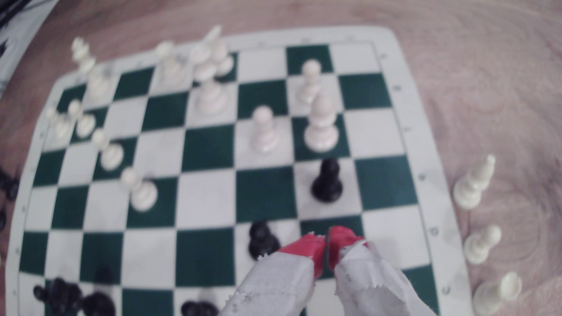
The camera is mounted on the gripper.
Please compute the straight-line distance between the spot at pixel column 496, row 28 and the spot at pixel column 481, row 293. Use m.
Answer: around 0.316 metres
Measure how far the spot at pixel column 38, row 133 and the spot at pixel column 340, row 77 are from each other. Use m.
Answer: around 0.294 metres
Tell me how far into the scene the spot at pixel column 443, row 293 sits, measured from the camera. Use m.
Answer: around 0.182 metres
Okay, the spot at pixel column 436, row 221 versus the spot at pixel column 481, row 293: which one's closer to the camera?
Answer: the spot at pixel column 481, row 293
